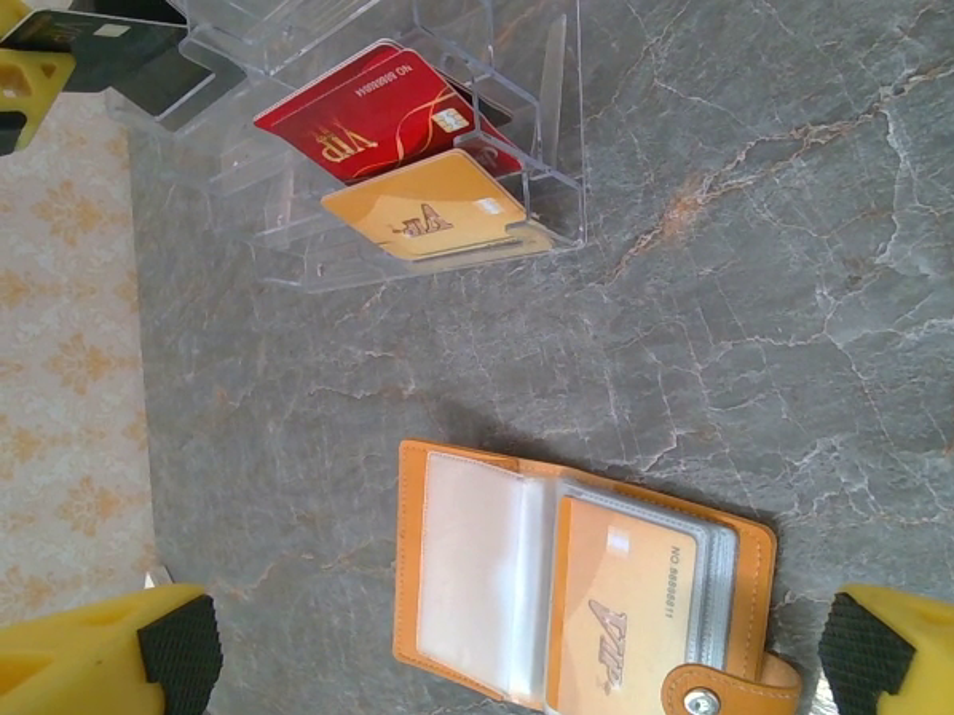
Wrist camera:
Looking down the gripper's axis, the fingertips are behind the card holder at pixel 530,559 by 121 millimeters.
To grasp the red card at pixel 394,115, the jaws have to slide left.
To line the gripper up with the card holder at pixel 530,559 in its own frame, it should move 5 millimeters to the right and 99 millimeters down.
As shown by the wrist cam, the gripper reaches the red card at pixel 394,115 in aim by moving up.
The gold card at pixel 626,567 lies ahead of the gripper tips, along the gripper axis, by 94 millimeters.
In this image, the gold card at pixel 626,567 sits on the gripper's right.
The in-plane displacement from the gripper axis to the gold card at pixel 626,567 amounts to 37 millimeters to the right and 78 millimeters down.
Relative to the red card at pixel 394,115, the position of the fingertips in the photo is lower.
